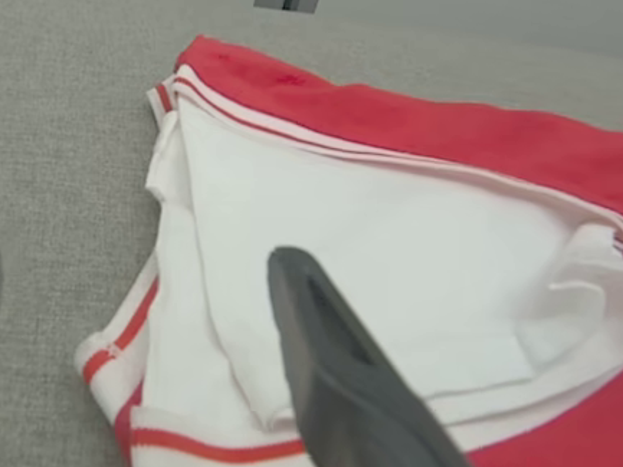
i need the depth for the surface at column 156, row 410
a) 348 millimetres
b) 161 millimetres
b
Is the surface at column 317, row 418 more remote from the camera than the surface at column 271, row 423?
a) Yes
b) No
b
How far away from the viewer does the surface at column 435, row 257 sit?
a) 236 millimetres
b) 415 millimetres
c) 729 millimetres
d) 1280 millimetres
a
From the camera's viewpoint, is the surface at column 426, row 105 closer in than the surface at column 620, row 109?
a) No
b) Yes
b
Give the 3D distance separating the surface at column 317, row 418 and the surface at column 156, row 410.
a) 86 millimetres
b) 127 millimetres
a
